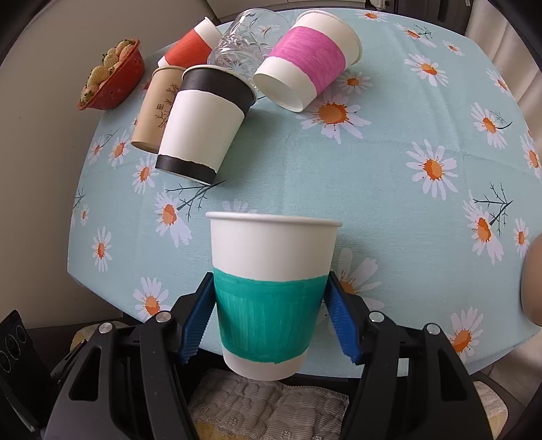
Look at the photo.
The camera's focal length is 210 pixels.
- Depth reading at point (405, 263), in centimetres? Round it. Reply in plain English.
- 13cm.
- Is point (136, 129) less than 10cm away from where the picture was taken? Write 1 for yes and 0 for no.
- 0
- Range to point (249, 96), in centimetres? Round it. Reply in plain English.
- About 16cm.
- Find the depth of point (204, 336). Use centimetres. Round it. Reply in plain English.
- Its depth is about 16cm.
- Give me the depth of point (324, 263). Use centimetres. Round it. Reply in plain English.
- It's 9cm away.
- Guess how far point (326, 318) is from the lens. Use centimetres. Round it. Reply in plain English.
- I'd say 14cm.
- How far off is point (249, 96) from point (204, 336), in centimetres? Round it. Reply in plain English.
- ~21cm
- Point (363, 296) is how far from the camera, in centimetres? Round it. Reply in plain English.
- Roughly 14cm from the viewpoint.
